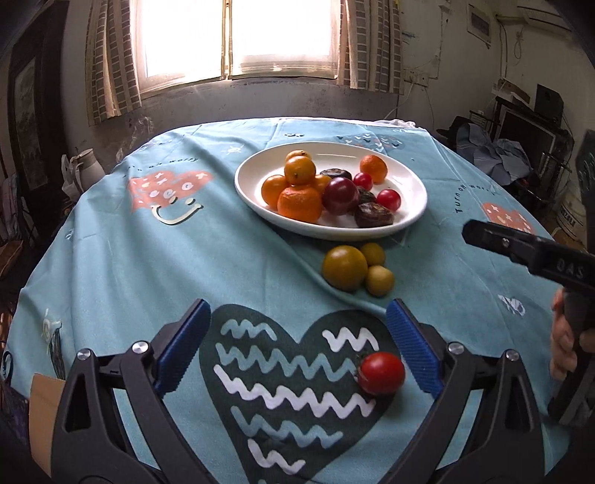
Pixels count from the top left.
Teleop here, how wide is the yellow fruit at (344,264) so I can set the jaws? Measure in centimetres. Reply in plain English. A grasp on the yellow fruit at (344,264) requires a jaw opening of about 3.7 centimetres.
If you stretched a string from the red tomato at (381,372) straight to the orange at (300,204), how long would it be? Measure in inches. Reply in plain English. The 3D distance between the red tomato at (381,372) and the orange at (300,204) comes to 6.4 inches.
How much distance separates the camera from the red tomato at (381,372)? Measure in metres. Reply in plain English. The red tomato at (381,372) lies at roughly 0.114 metres from the camera.
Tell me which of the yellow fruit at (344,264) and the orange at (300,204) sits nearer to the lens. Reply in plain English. Of the orange at (300,204) and the yellow fruit at (344,264), the one nearer the lens is the yellow fruit.
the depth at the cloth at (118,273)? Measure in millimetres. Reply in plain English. From where the picture was taken, the cloth at (118,273) is about 184 millimetres away.
